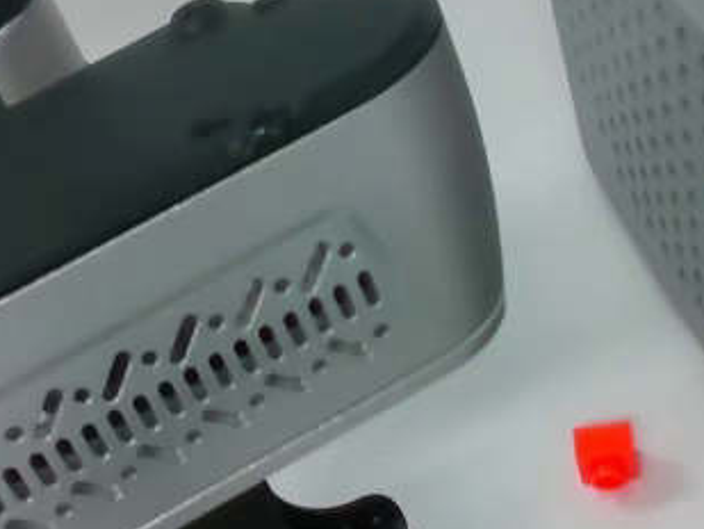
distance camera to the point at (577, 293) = 41 cm
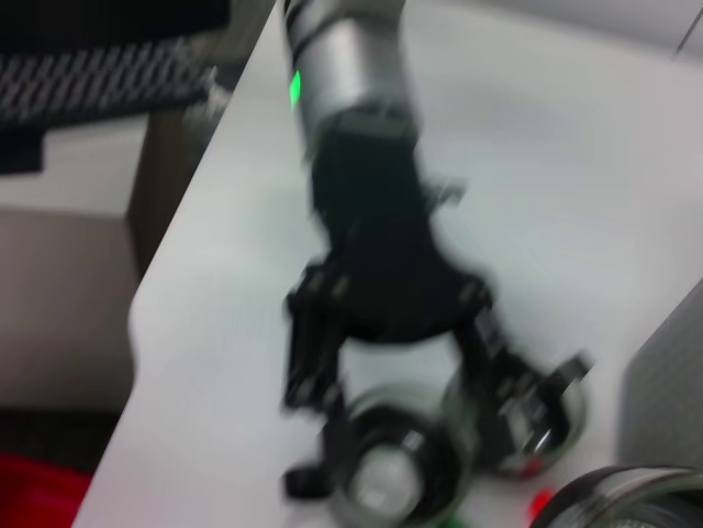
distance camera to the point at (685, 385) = 33 cm
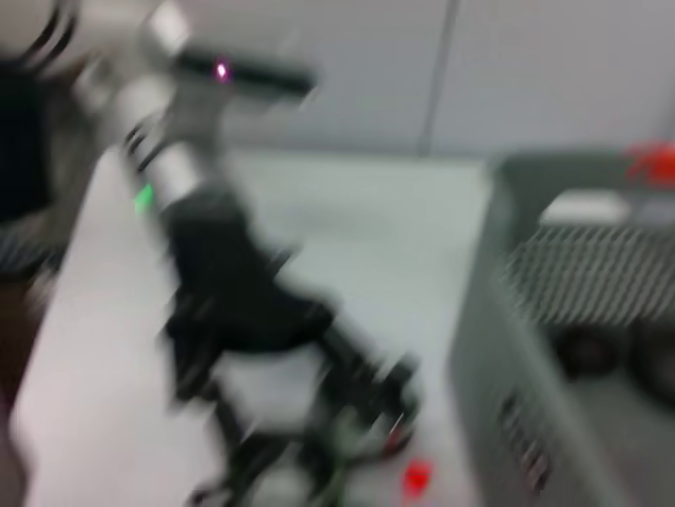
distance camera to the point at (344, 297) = 56 cm
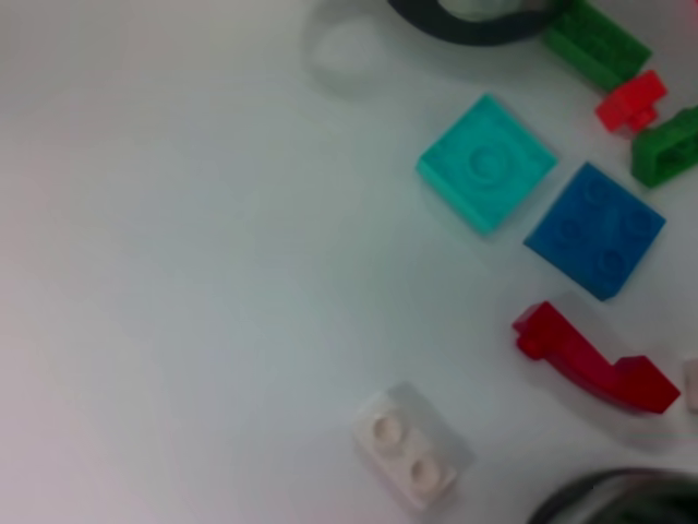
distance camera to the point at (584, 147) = 22 cm
